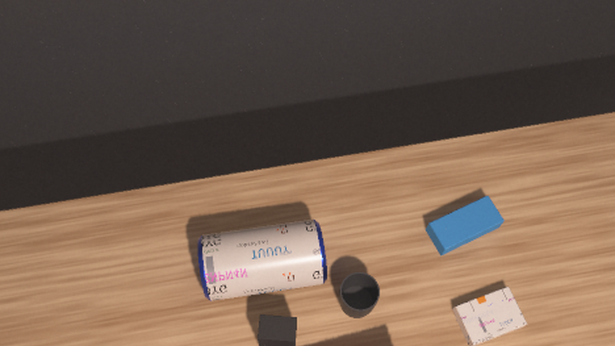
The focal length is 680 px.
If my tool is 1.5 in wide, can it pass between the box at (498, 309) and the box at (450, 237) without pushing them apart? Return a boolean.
True
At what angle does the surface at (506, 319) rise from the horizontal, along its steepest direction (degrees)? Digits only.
0
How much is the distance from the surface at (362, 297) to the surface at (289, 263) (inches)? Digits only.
3.8
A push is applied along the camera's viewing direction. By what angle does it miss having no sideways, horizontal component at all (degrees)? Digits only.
25
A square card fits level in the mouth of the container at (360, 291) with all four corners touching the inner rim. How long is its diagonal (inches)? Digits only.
1.4
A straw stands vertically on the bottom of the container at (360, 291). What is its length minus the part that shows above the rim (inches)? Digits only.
1.5
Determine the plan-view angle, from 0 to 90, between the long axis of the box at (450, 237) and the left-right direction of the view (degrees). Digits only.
26
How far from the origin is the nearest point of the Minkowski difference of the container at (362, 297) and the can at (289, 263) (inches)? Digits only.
0.6
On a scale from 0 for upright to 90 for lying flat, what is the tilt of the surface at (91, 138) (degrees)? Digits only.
0
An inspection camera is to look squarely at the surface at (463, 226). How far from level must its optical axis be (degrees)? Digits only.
90
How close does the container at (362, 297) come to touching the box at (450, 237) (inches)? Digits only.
3.3
